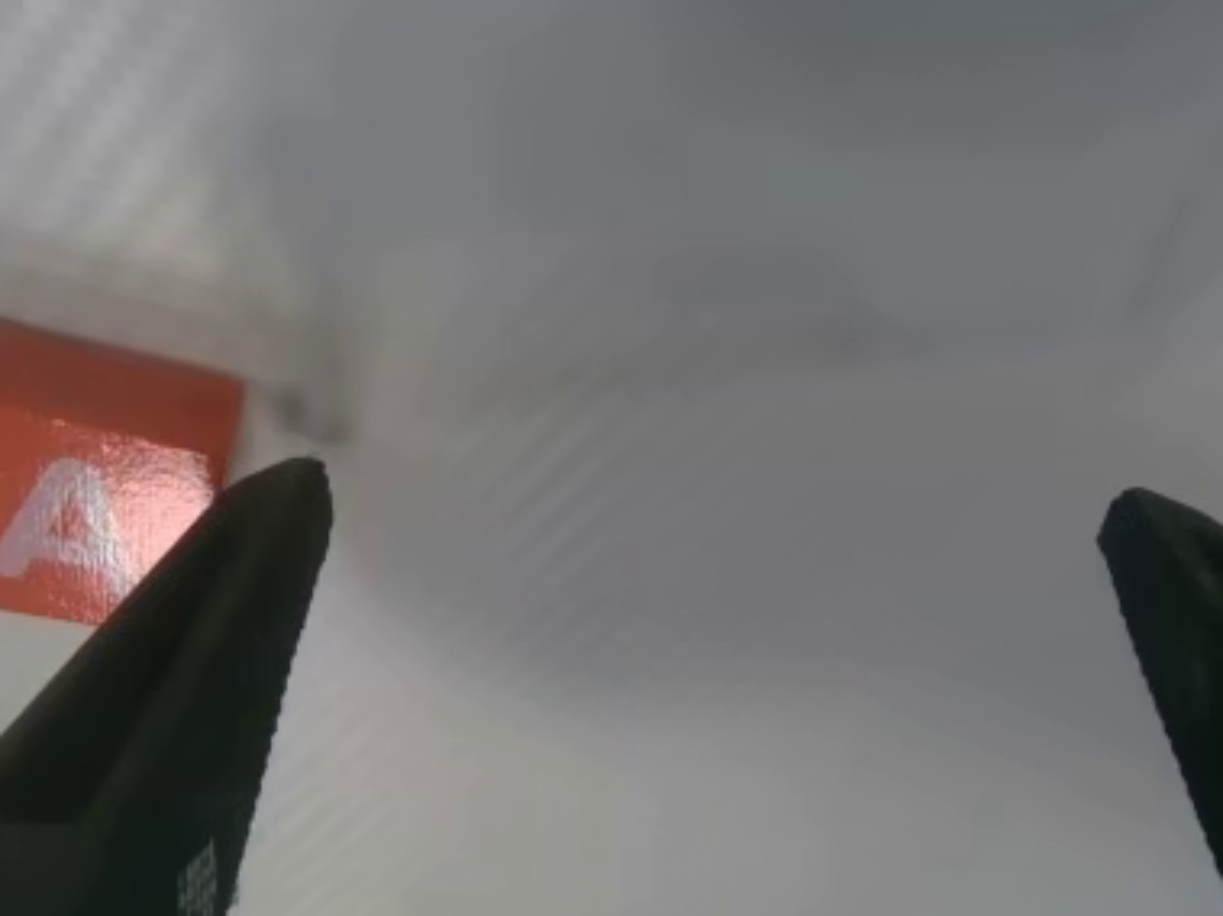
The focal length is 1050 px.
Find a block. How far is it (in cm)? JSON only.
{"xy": [72, 433], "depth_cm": 10.6}
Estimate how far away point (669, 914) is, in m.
0.201
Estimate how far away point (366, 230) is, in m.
0.112
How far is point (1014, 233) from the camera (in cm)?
12.4
